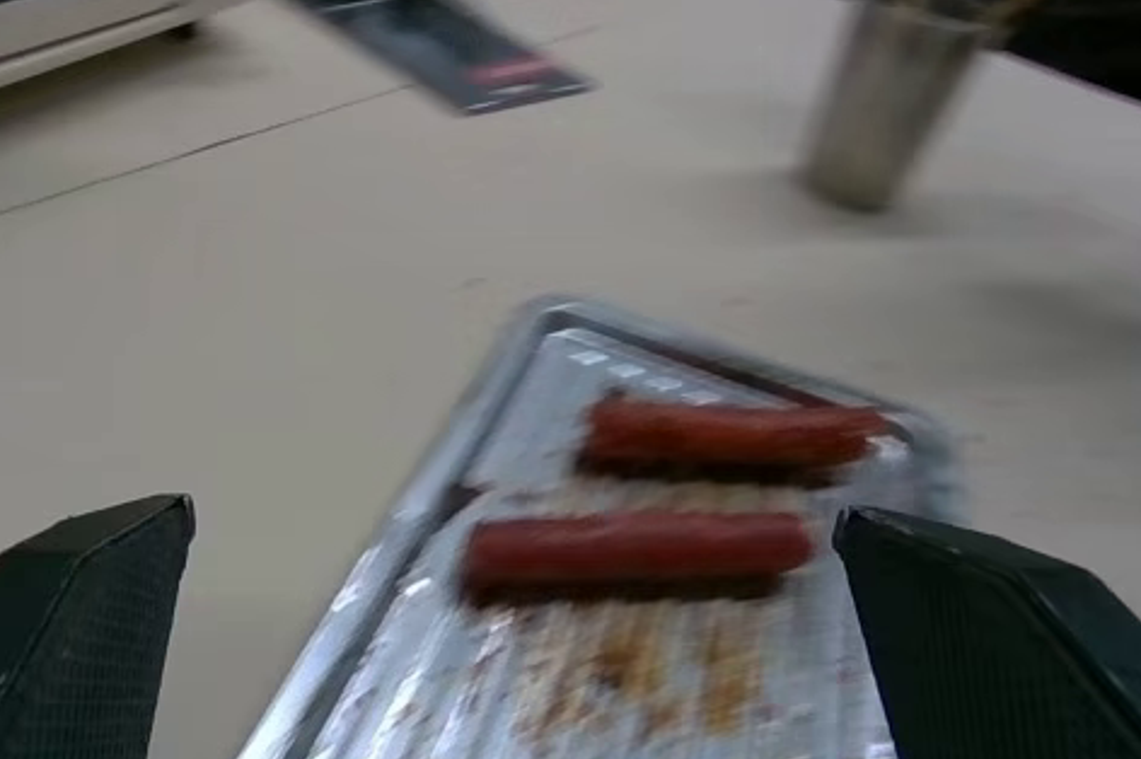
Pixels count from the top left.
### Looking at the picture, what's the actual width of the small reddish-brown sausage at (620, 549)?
1.8 cm

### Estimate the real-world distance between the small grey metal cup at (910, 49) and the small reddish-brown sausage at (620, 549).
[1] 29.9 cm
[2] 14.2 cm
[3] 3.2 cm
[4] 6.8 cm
[1] 29.9 cm

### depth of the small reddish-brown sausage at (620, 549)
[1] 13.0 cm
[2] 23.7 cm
[2] 23.7 cm

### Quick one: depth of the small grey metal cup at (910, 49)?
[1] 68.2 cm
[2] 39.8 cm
[2] 39.8 cm

